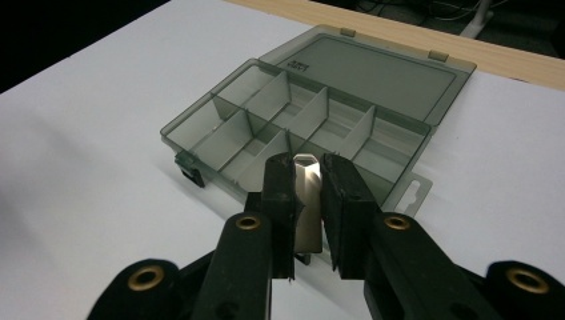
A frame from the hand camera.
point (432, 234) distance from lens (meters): 0.218
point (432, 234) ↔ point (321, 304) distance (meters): 0.099
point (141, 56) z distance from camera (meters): 0.418
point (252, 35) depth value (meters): 0.418
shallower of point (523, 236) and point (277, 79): point (523, 236)
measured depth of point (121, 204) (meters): 0.267
